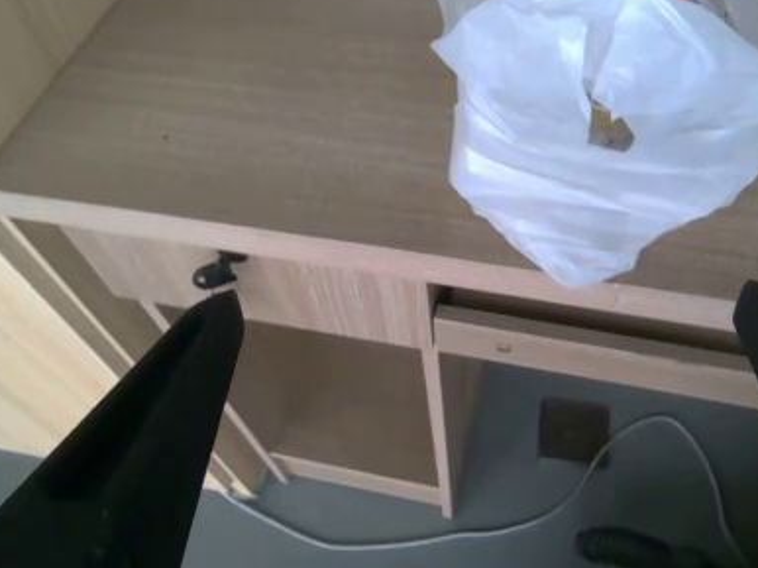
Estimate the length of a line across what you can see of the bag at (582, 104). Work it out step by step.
Real size ~ 15.9 cm
Endpoints: (463, 15), (719, 207)
Size in the image = sqrt((719 - 463)**2 + (207 - 15)**2) = 320 px
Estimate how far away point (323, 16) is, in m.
0.518
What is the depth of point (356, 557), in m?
0.978
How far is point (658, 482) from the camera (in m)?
1.014
